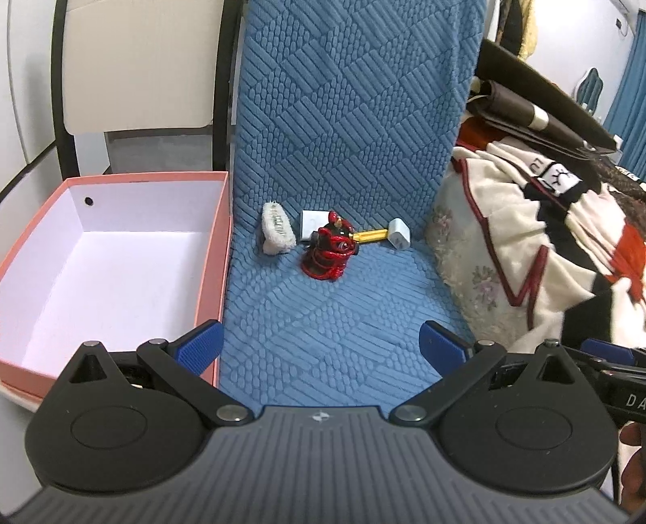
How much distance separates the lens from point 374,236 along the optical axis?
1.818 ft

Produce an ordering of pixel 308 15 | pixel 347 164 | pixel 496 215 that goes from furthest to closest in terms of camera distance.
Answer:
1. pixel 347 164
2. pixel 496 215
3. pixel 308 15

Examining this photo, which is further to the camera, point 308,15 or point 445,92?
point 445,92

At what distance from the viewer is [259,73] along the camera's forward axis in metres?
0.364

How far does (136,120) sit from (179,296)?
30.1 cm

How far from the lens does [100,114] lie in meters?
0.368

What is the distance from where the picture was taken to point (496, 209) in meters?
0.426

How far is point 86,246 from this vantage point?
0.426 meters

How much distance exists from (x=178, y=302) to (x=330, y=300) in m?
0.225

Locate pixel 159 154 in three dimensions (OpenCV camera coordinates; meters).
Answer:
(-0.935, -0.571, 1.474)

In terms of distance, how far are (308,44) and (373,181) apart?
257 mm

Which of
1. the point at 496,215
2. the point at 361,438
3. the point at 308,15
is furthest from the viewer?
the point at 496,215

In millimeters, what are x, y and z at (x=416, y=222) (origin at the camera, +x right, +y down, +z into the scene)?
(182, -61, 567)

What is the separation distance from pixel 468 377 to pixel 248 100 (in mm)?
434

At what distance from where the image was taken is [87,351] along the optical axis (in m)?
0.072

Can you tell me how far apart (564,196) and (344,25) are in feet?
1.556

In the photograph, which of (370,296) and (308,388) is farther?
(370,296)

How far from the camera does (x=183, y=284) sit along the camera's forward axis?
41.7 centimetres

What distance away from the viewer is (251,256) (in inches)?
19.12

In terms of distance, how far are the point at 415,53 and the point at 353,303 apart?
15.83 inches

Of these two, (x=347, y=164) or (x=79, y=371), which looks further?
(x=347, y=164)

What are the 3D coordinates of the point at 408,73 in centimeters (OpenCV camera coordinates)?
(13.3, -27.8, 39.2)

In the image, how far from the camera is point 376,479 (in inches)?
1.62
